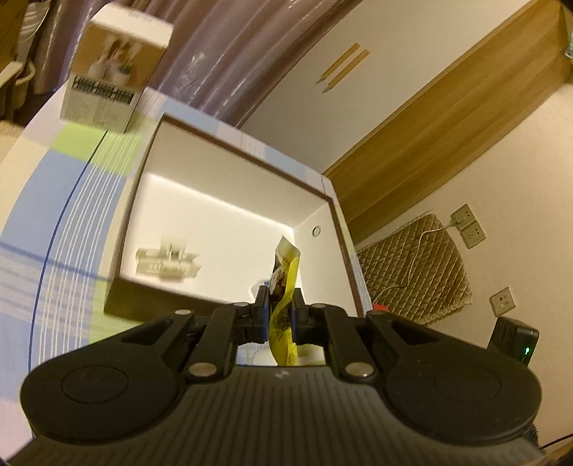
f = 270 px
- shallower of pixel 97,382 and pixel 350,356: pixel 97,382
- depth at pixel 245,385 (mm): 56
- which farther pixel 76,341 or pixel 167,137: pixel 167,137
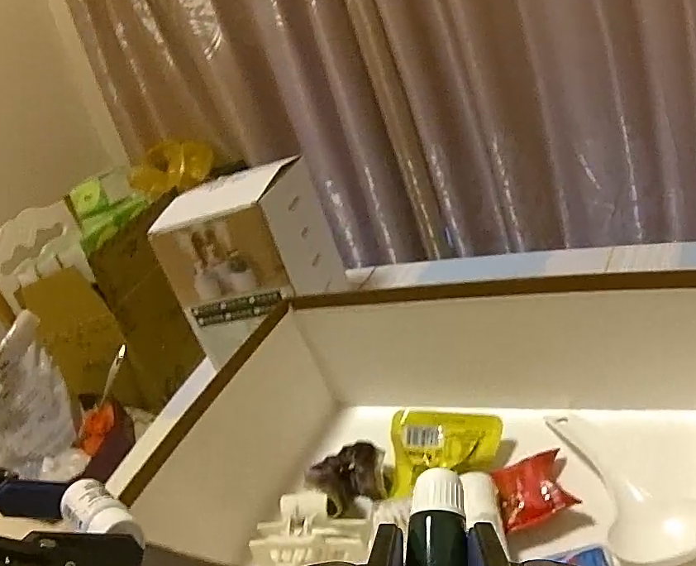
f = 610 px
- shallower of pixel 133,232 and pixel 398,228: pixel 133,232
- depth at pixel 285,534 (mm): 369
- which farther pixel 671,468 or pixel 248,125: pixel 248,125
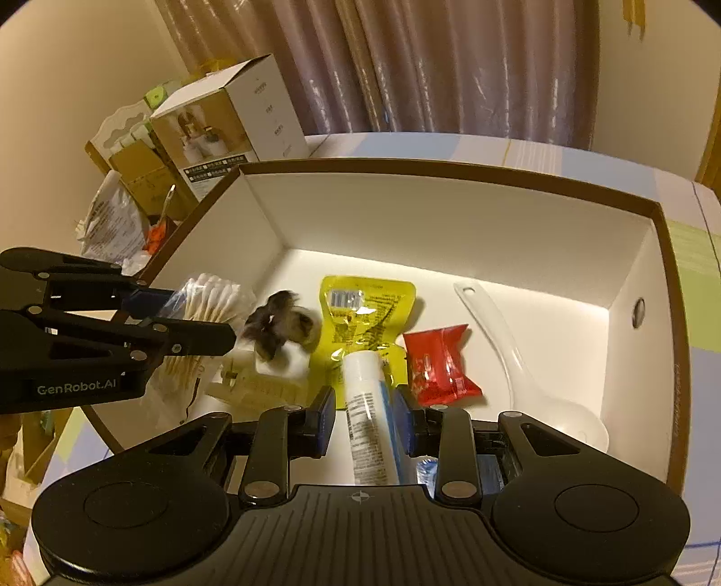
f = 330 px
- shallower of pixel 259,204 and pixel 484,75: pixel 259,204
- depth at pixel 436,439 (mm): 88
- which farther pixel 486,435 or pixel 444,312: pixel 444,312
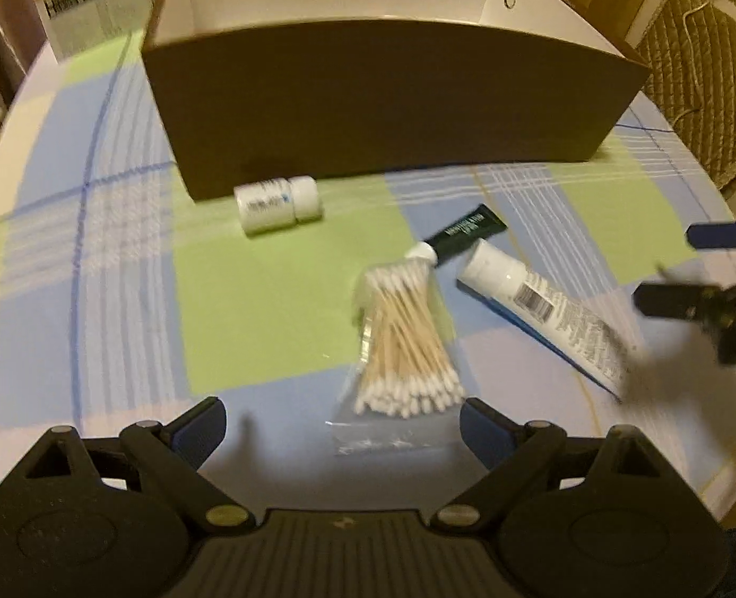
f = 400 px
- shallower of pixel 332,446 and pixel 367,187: pixel 332,446
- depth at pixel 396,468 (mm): 169
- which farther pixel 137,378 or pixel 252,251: pixel 252,251
